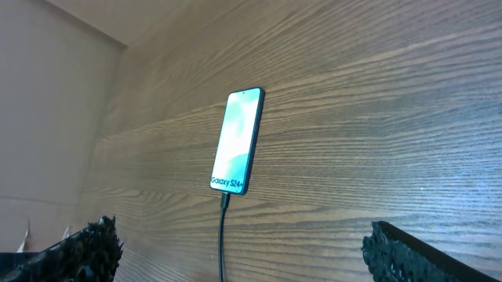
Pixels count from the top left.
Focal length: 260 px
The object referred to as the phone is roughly 156mm long.
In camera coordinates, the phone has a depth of 365mm.
